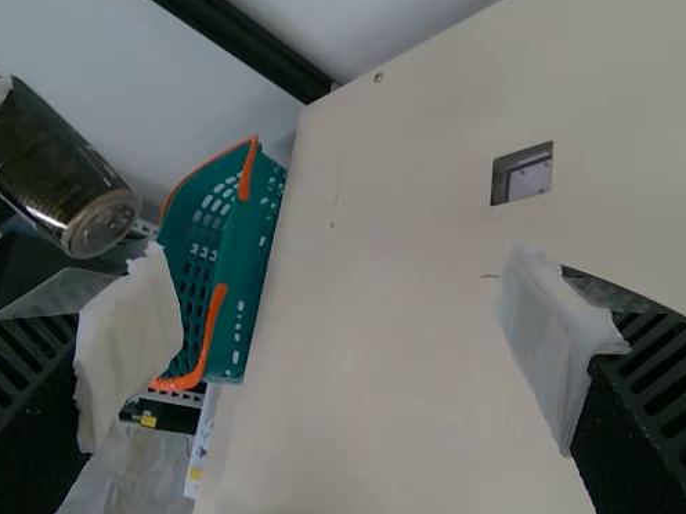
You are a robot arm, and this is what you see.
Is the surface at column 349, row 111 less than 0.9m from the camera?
Yep.
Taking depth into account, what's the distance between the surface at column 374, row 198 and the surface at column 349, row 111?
0.163m.
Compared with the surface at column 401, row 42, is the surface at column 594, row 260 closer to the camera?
Yep.
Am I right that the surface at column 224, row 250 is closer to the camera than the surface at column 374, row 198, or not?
Nope.
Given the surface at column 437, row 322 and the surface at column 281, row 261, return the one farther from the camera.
The surface at column 281, row 261.
